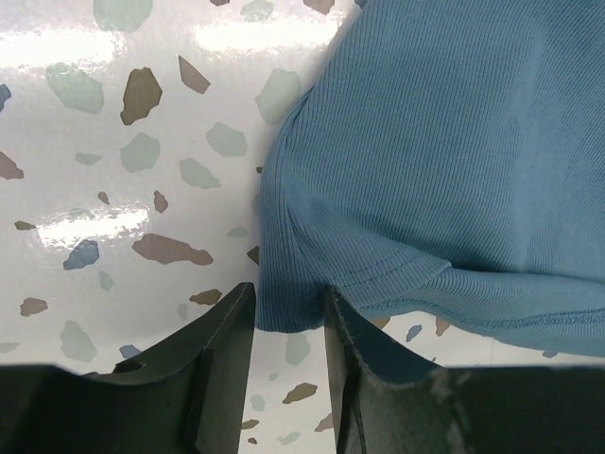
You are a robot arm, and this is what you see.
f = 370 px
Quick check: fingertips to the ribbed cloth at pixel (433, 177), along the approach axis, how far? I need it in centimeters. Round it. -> 4 centimeters
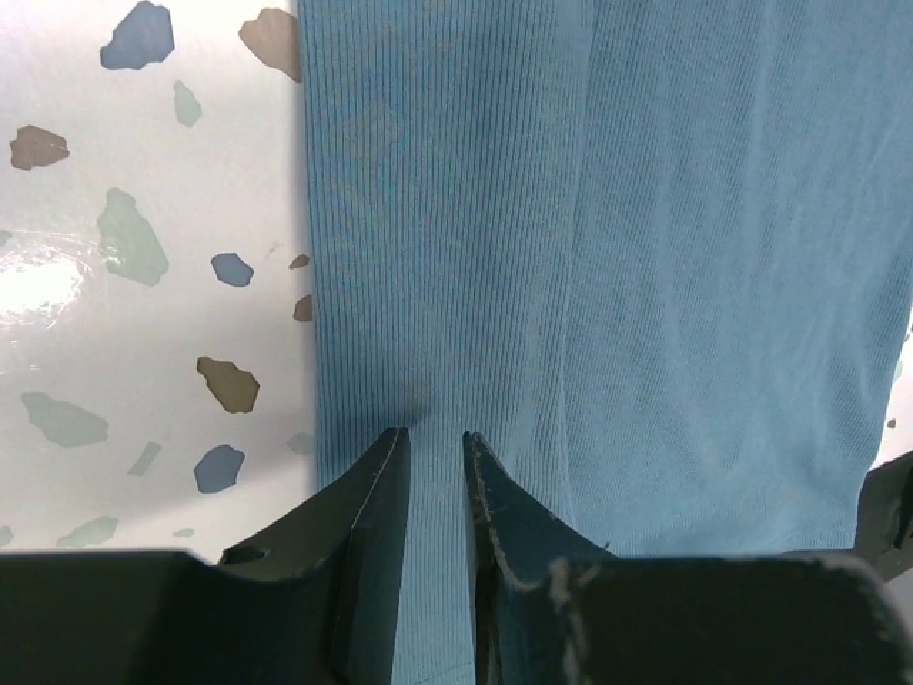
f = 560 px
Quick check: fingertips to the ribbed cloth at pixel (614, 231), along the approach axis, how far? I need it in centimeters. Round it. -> 6 centimeters
